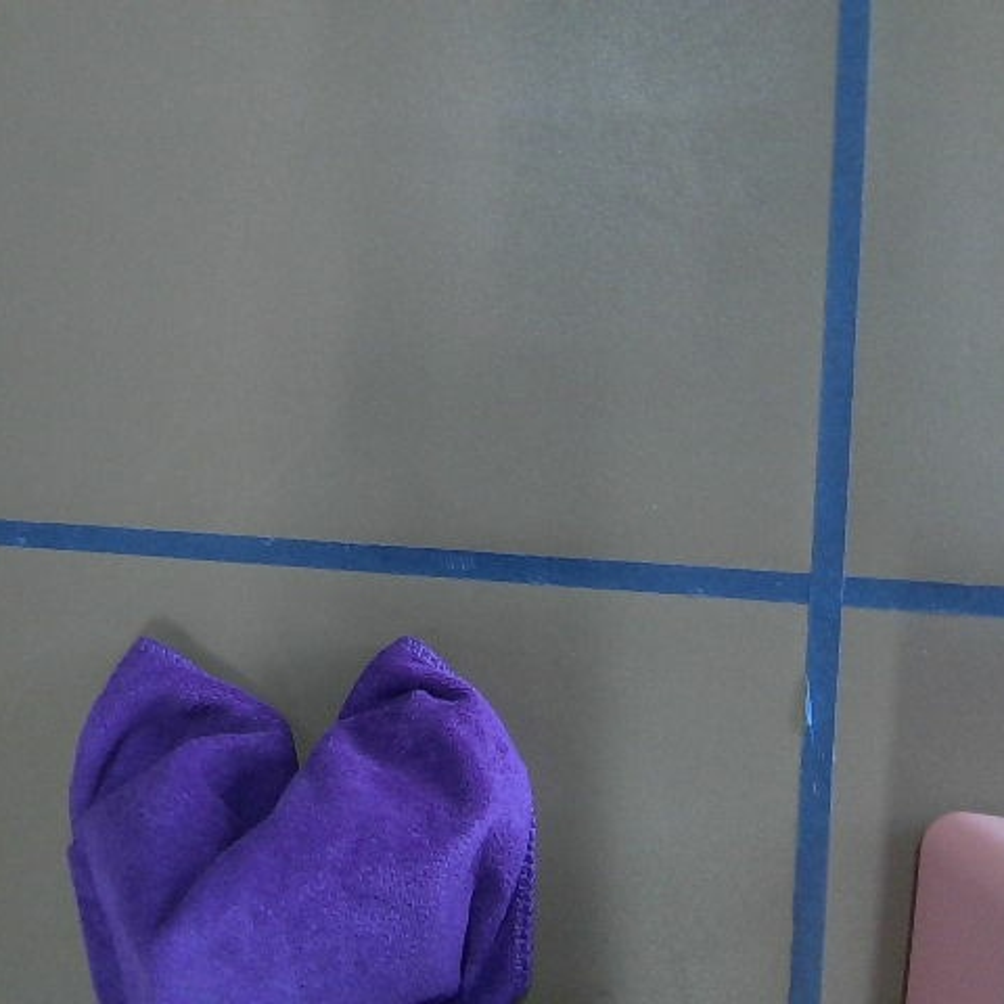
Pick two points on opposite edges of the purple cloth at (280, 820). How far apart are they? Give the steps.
Physical size ≈ 15.7 cm
Endpoints: (72, 820), (534, 820)
Size in the image = 534 − 72 = 462 px
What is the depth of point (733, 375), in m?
0.33
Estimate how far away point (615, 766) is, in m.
0.33
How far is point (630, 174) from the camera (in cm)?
33.7
